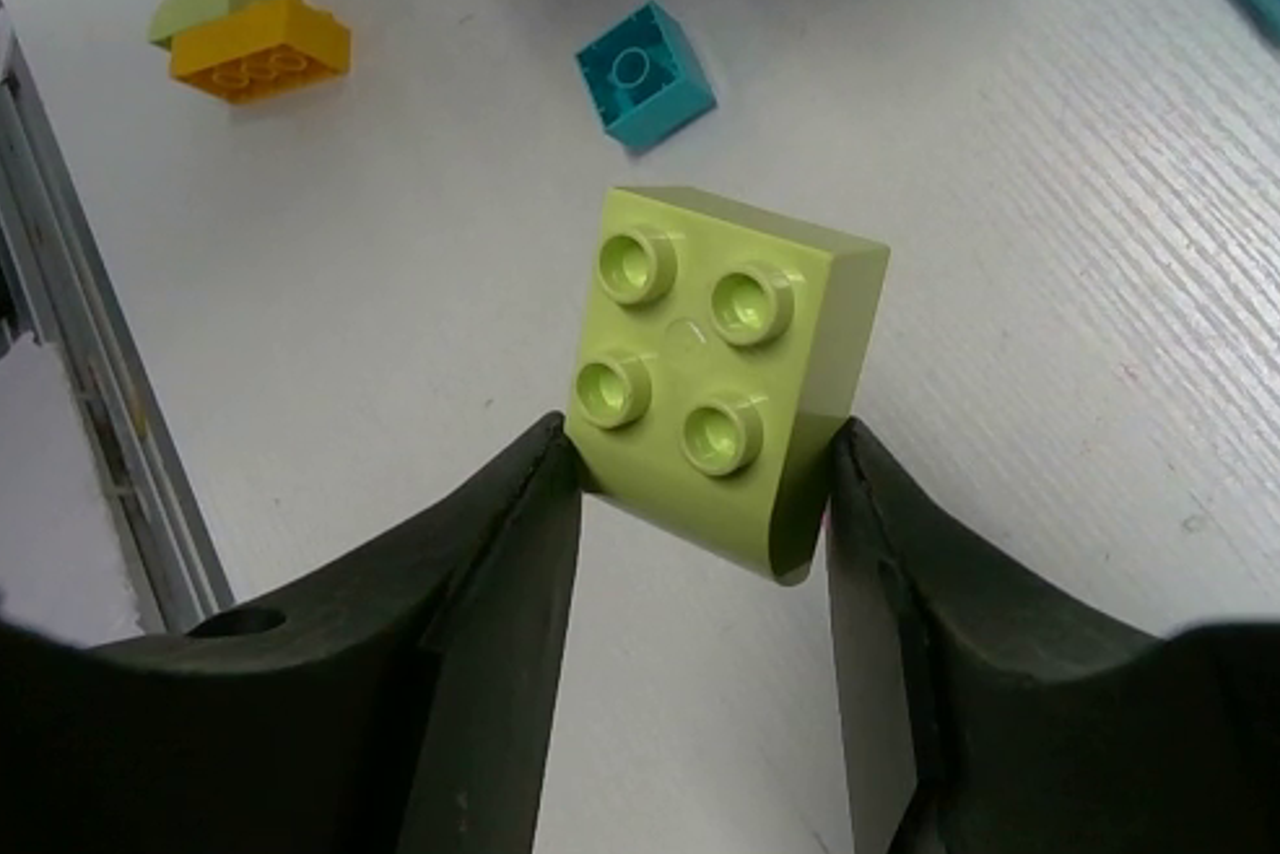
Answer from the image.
The longest visible dimension of the orange lego seen at column 276, row 45 is 0.069 meters.
Comparing how far the lime green lego seen at column 728, row 310 and the orange lego seen at column 276, row 45 are from the camera, the farther is the orange lego.
As the crow flies, the lime green lego seen at column 728, row 310 to the orange lego seen at column 276, row 45 is 0.328 meters.
